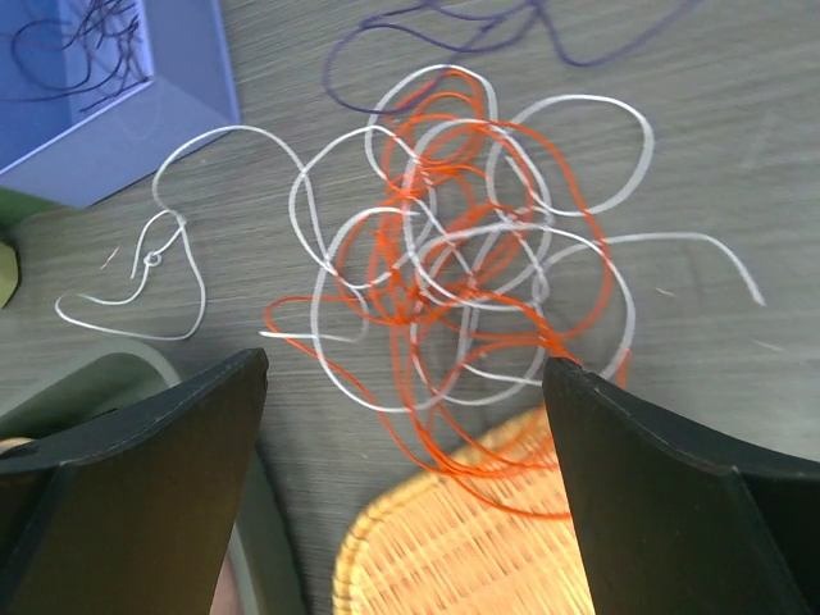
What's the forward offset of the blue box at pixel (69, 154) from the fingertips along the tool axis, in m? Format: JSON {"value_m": 0.210}
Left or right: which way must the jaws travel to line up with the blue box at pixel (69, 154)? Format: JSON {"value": "left"}
